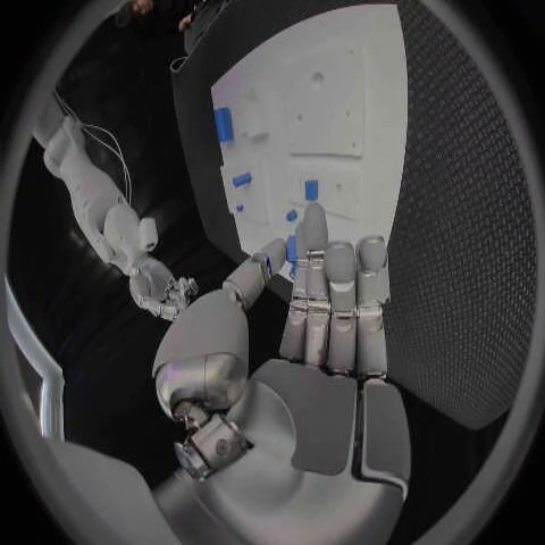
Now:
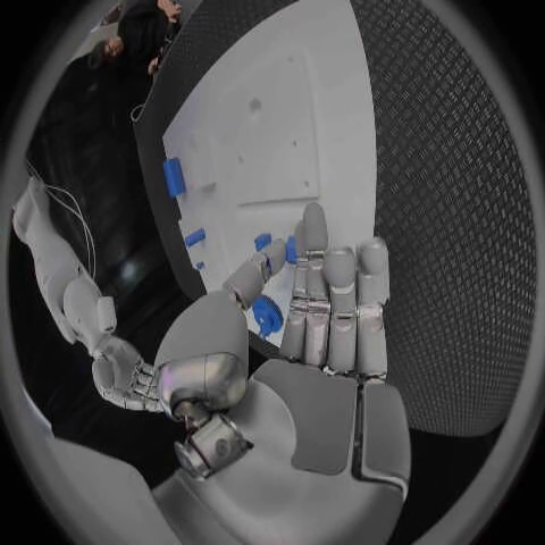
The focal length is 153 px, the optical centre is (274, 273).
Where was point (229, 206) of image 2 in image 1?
[281, 154]
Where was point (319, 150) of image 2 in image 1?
[366, 123]
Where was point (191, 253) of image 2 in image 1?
[230, 197]
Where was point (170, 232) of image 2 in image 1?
[206, 179]
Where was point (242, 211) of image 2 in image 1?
[293, 160]
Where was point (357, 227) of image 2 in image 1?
[388, 187]
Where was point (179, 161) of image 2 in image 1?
[230, 111]
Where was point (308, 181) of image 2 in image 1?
[355, 143]
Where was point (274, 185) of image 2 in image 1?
[327, 142]
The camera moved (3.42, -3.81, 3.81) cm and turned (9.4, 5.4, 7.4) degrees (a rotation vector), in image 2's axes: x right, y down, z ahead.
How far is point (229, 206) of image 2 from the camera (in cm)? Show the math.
In image 1: (281, 154)
Lens distortion: too large to triangulate
Depth by eye: about 20.0 cm
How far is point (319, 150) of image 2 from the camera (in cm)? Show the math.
In image 1: (366, 123)
Lens distortion: too large to triangulate
Depth by eye: about 11.3 cm
